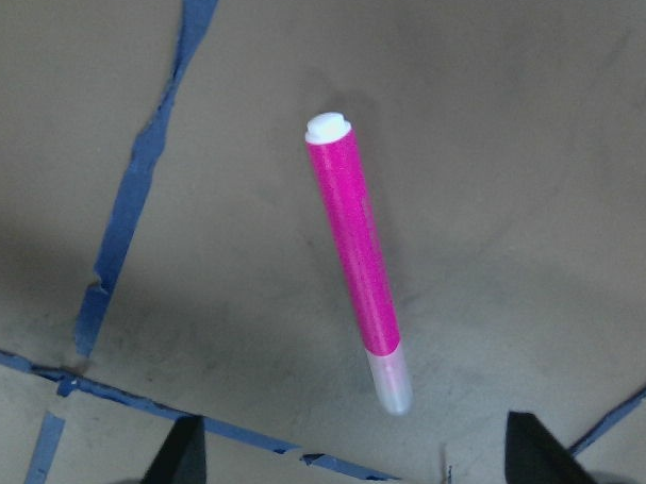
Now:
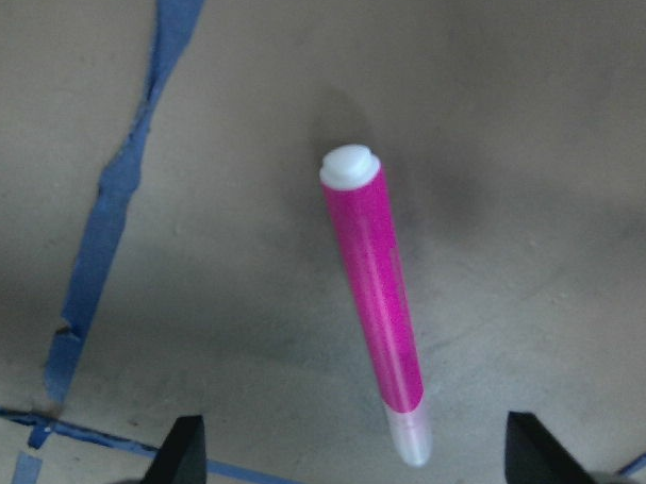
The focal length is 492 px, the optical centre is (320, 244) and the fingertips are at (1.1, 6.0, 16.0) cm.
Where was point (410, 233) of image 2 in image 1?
[380, 191]
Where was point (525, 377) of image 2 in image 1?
[488, 329]
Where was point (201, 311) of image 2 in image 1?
[210, 265]
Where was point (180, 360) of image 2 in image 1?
[191, 314]
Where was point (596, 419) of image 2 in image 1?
[558, 375]
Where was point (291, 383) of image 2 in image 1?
[286, 337]
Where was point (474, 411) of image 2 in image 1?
[447, 364]
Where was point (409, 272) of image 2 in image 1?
[382, 227]
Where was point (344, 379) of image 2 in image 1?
[332, 333]
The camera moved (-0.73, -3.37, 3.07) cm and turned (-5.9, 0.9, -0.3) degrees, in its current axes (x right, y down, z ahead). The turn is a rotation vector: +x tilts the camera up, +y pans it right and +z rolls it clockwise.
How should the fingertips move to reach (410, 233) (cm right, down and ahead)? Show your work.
In image 1: (380, 191)
Lens distortion: small
Without the rotation = (380, 191) rotated by (5.9, -0.9, 0.3) degrees = (374, 139)
Parallax in y = 139 - 233 = -94 px
Pixels from centre = 139 - 244 = -105 px
Depth = (focal length * move down - pixels from centre * move ahead) / parallax = (492 * (-3.37) - (-105) * 3.07) / (-94) = (-1658.04 - (-322.35)) / (-94) = -1335.69 / (-94) = 14.2 cm
Right of the camera = (x - centre x) * depth / focal length = (410 - 320) * 14.2 / 492 = 2.6 cm
Down from the camera = (y - centre y) * depth / focal length = (233 - 244) * 14.2 / 492 = -0.3 cm
From the fingertips = (right, down, depth) - fingertips = (2.6, -0.3, 14.2) - (1.1, 6.0, 16.0) = (1.5, -6.3, -1.8) cm
Would closing now pinch that exact spot? no
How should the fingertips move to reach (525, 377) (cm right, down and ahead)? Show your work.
In image 1: (488, 329)
Lens distortion: small
Without the rotation = (488, 329) rotated by (5.9, -0.9, 0.3) degrees = (477, 278)
Parallax in y = 278 - 377 = -99 px
Pixels from centre = 278 - 244 = 34 px
Depth = (focal length * move down - pixels from centre * move ahead) / parallax = (492 * (-3.37) - 34 * 3.07) / (-99) = (-1658.04 - 104.38) / (-99) = -1762.42 / (-99) = 17.8 cm
Right of the camera = (x - centre x) * depth / focal length = (525 - 320) * 17.8 / 492 = 7.4 cm
Down from the camera = (y - centre y) * depth / focal length = (377 - 244) * 17.8 / 492 = 4.8 cm
From the fingertips = (right, down, depth) - fingertips = (7.4, 4.8, 17.8) - (1.1, 6.0, 16.0) = (6.3, -1.2, 1.8) cm
Would closing now pinch that exact spot? no
